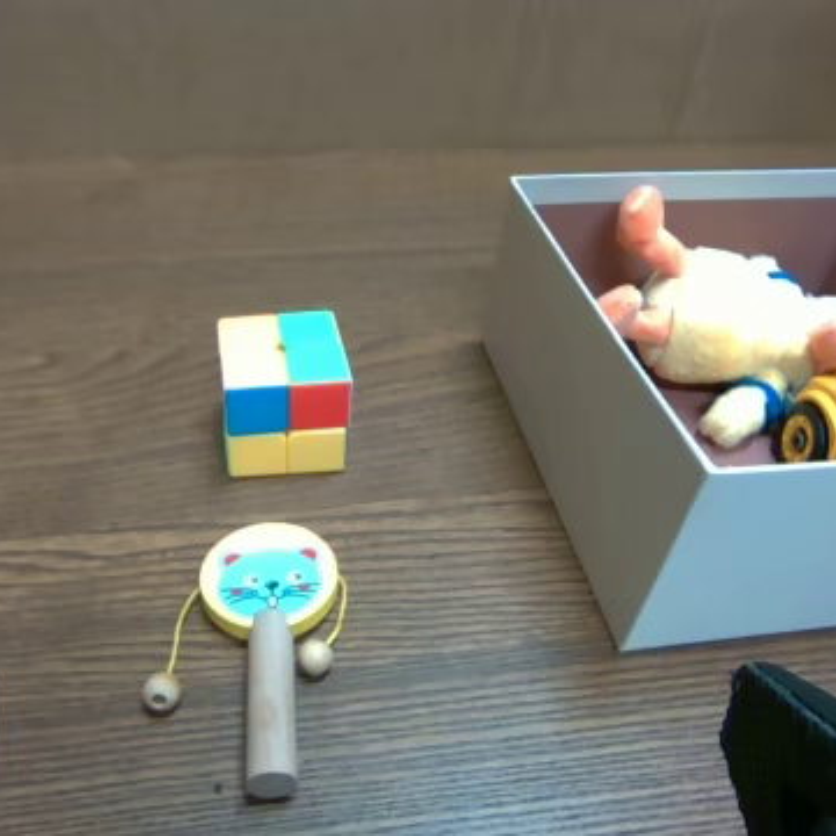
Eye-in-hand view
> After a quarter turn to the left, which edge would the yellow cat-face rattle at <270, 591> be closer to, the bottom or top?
bottom
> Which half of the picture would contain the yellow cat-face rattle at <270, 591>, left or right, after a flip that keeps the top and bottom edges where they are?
right
